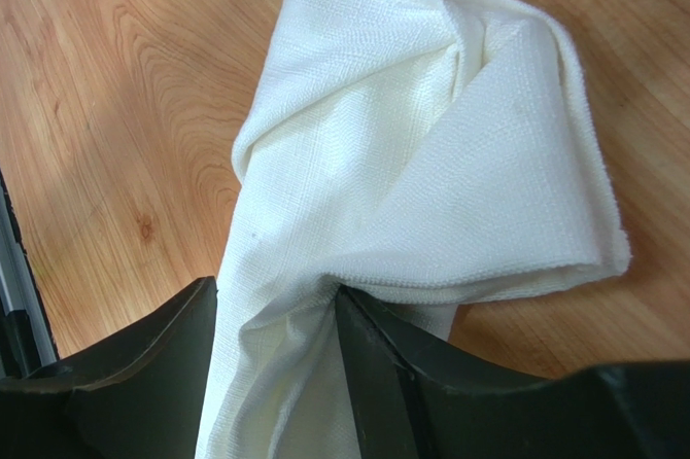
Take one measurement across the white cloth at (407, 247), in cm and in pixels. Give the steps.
Physical size ≈ 11.6 cm
Edges: (232, 226), (616, 274)
Size in the image = √((616 - 232)² + (274 - 226)²) = 387 px
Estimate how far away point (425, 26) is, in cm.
12.5
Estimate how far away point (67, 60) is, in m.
0.290
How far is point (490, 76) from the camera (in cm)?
10.8
